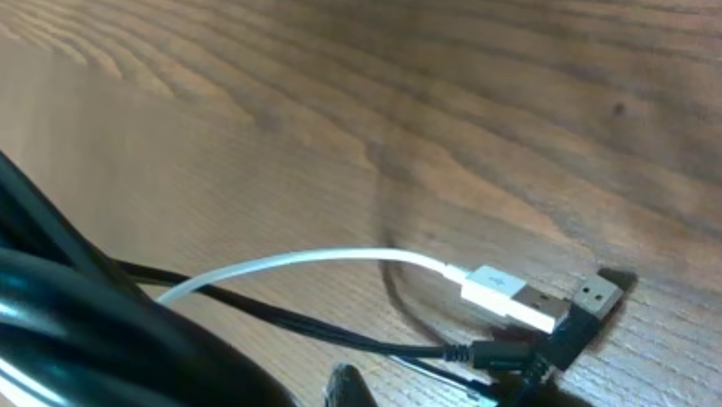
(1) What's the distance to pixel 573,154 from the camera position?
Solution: 22.1 centimeters
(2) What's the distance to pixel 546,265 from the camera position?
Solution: 22.2 centimeters
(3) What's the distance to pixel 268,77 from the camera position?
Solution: 32.4 centimeters
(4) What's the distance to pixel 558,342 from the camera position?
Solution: 20.5 centimeters
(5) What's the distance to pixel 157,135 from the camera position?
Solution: 38.4 centimeters
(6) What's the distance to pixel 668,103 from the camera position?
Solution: 20.6 centimeters
